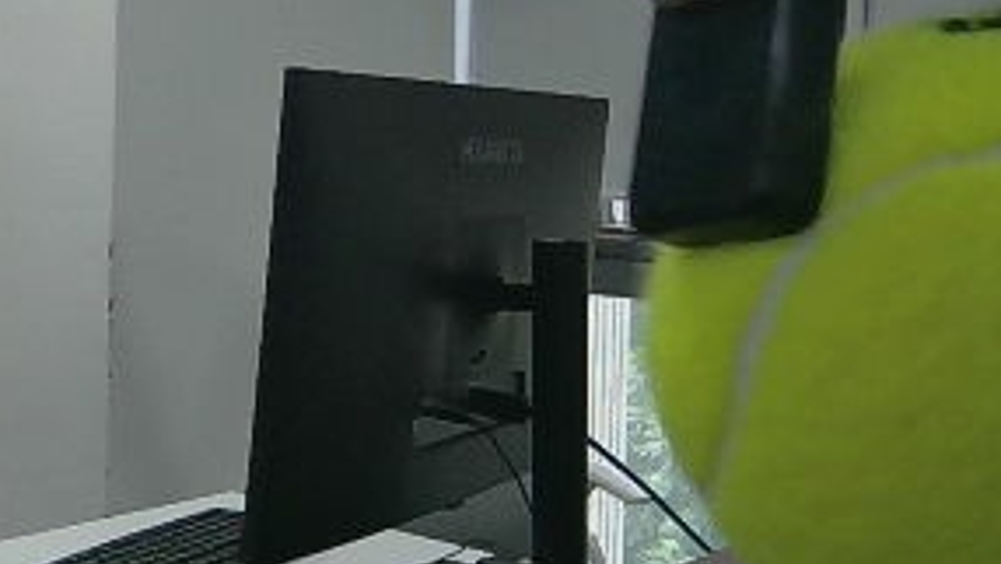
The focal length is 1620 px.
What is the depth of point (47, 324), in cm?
246.3
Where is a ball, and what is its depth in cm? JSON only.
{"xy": [995, 411], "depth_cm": 14.7}
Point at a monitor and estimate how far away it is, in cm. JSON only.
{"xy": [421, 201], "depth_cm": 114.1}
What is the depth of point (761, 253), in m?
0.161
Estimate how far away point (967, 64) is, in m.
0.162
